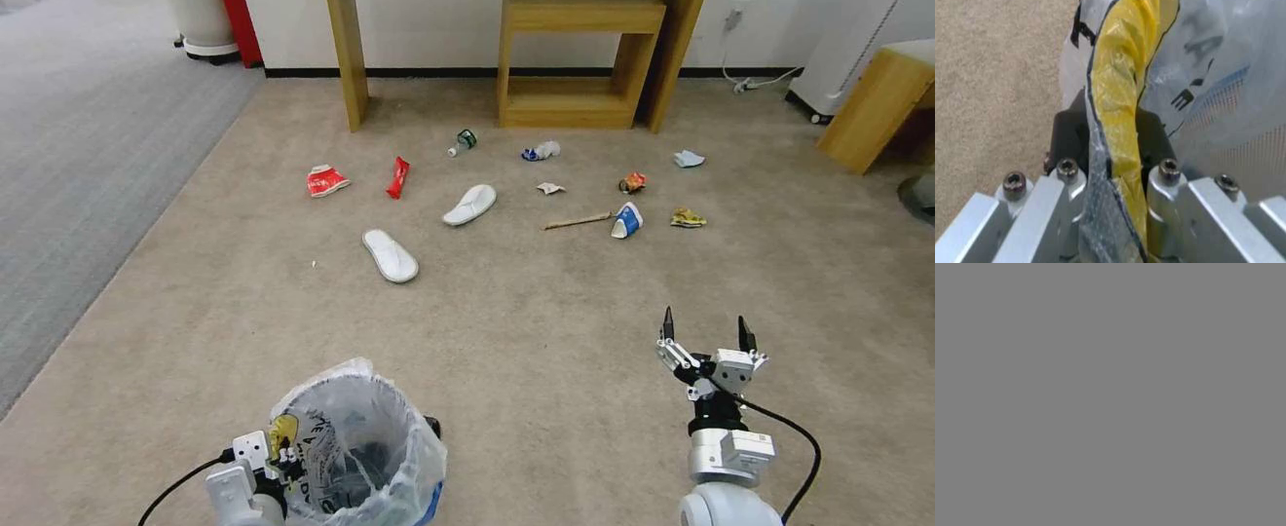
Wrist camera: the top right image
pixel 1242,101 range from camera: 0.19 meters
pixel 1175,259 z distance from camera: 0.10 meters
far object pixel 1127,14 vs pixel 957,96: Pixel 957,96
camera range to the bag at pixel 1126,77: 0.10 meters
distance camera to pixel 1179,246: 0.10 meters
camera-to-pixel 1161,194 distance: 0.09 meters
